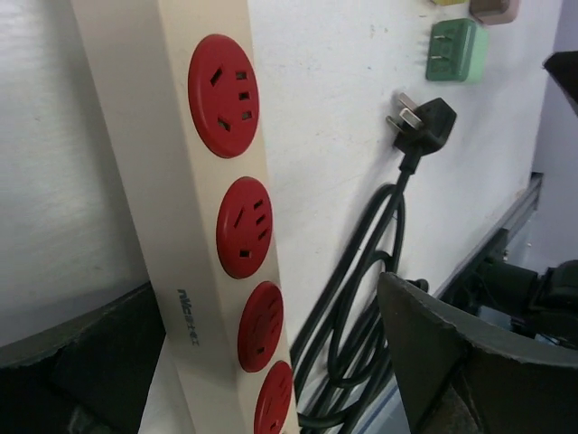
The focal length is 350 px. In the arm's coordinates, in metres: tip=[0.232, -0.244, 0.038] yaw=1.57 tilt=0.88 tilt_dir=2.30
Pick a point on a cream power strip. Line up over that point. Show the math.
Cream power strip: at (173, 74)
Spot straight below the gripper: (275, 278)
Offset right in the image ≈ -0.045 m
Offset up in the image ≈ 0.076 m
Image right, in the arm's axes = (cos(yaw), sin(yaw)) = (cos(1.57), sin(1.57)) = (0.001, 1.000)
Image up, in the arm's axes = (-sin(yaw), cos(yaw)) = (-1.000, 0.001)
Move = offset right × image right + offset up × image up = -0.045 × (0.001, 1.000) + 0.076 × (-1.000, 0.001) = (-0.076, -0.045) m
Goal = tip + move = (0.232, -0.244) + (-0.076, -0.045) = (0.156, -0.289) m
Distance to move = √((-0.076)² + (-0.045)²) = 0.088 m
Lined up already (within 0.02 m)? 0.088 ≥ 0.02, so no
